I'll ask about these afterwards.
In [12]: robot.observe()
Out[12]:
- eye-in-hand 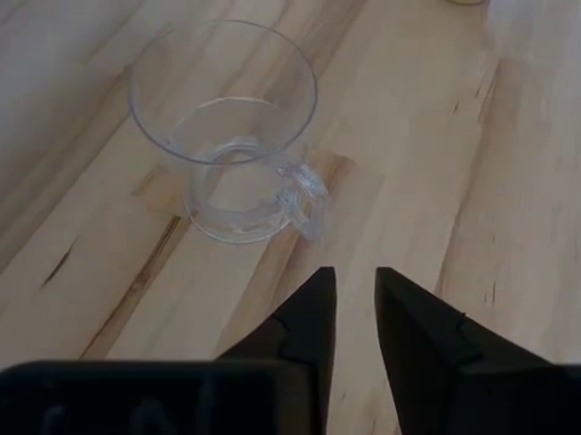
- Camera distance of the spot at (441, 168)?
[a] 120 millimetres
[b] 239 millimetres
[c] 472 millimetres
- b
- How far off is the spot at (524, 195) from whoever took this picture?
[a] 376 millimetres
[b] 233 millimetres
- b
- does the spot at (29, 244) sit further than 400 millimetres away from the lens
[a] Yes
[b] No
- b
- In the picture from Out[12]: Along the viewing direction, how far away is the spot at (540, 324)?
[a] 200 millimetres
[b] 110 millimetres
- a
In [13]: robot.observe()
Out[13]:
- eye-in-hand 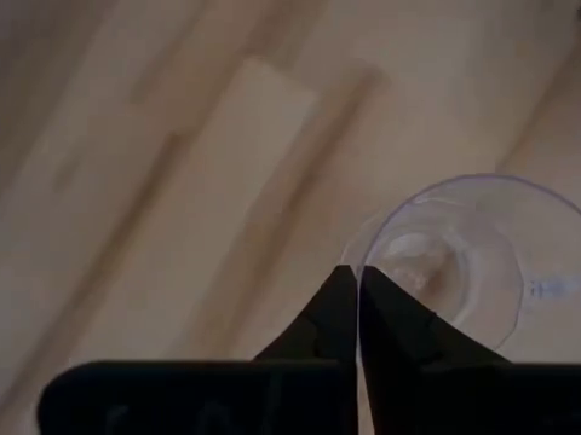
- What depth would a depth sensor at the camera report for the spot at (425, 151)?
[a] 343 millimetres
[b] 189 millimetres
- b
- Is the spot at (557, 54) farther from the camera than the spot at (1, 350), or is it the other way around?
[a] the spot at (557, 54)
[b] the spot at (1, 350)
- b
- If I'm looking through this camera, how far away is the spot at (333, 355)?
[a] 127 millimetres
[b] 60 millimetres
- b
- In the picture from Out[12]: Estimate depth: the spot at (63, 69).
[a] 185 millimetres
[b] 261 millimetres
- b
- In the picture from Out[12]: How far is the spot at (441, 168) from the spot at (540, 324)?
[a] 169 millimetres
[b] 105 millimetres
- b
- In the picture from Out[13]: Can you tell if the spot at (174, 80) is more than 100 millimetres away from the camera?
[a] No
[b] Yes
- b
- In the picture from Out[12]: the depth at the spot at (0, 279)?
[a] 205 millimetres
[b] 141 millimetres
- a
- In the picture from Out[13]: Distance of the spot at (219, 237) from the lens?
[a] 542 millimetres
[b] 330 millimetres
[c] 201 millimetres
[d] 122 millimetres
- c
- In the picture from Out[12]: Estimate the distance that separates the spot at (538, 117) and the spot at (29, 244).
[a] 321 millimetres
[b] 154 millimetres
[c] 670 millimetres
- a
